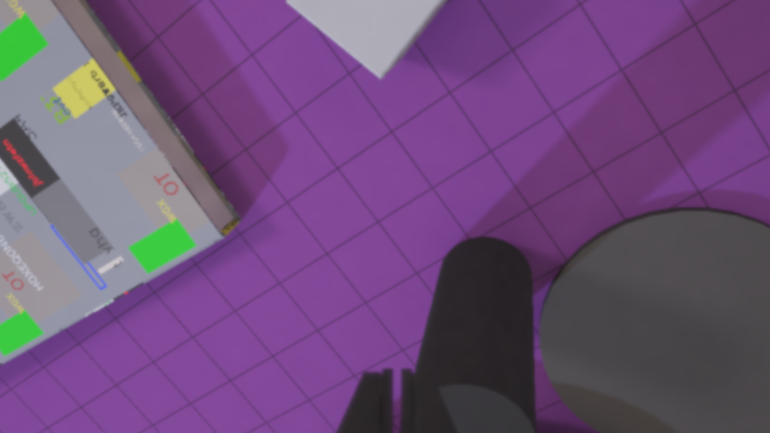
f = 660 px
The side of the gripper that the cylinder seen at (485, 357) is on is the right.
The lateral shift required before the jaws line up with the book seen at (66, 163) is 12.4 cm left.
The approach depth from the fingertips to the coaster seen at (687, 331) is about 13.3 cm.
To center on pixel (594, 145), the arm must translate right.
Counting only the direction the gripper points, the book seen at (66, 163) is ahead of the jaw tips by 15.9 cm.
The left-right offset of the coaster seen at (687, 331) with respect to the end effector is 10.5 cm right.
